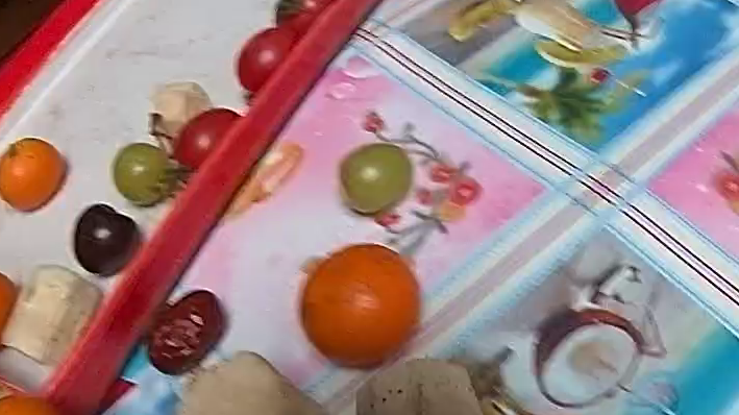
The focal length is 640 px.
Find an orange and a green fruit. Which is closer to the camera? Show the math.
Orange: pixel (360, 307), depth ~ 17.3 cm
Green fruit: pixel (377, 174), depth ~ 21.2 cm
Compare the depths: 17.3 < 21.2
Closer to the camera: orange
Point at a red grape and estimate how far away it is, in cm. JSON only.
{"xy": [203, 132], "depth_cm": 23.0}
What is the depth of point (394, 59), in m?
0.270
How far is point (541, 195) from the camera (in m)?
0.212
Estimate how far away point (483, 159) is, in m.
0.227
